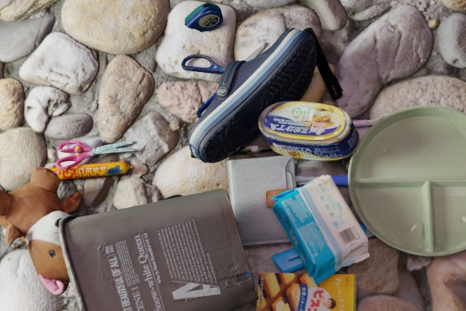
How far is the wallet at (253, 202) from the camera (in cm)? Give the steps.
Edge pixels: (261, 156), (261, 245)
Physical size parallel to the image plane ≈ 13.2 cm
Apparent size = 245 - 156 = 89 px
Focal length ≈ 770 px
Distance from the camera = focal length · physical size / apparent size = 770 · 13.2 / 89 = 114.2 cm
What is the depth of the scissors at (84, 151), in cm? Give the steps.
Edge pixels: (54, 164), (136, 143)
Physical size parallel to the image plane ≈ 13.5 cm
Apparent size = √((136 - 54)² + (164 - 143)²) = 85 px
Distance from the camera = focal length · physical size / apparent size = 770 · 13.5 / 85 = 122.3 cm
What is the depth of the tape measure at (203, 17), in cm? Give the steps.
Edge pixels: (184, 18), (223, 18)
Physical size parallel to the image plane ≈ 6.3 cm
Apparent size = 223 - 184 = 39 px
Distance from the camera = focal length · physical size / apparent size = 770 · 6.3 / 39 = 124.4 cm
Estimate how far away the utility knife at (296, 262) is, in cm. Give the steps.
Edge pixels: (276, 265), (370, 232)
Physical size parallel to the image plane ≈ 14.5 cm
Apparent size = √((370 - 276)² + (265 - 232)²) = 100 px
Distance from the camera = focal length · physical size / apparent size = 770 · 14.5 / 100 = 111.7 cm
